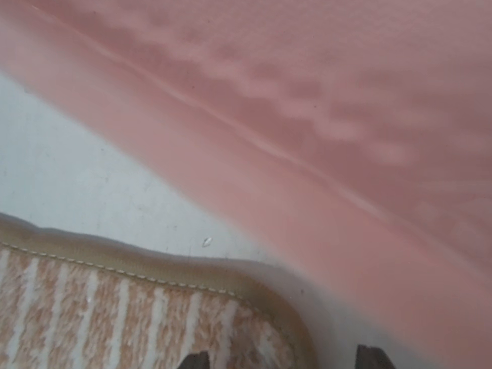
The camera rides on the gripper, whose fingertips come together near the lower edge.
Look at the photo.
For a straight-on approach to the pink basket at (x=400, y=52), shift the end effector 1.8 in to the right and 2.7 in up.
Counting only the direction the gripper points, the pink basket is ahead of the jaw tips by 2.0 in.
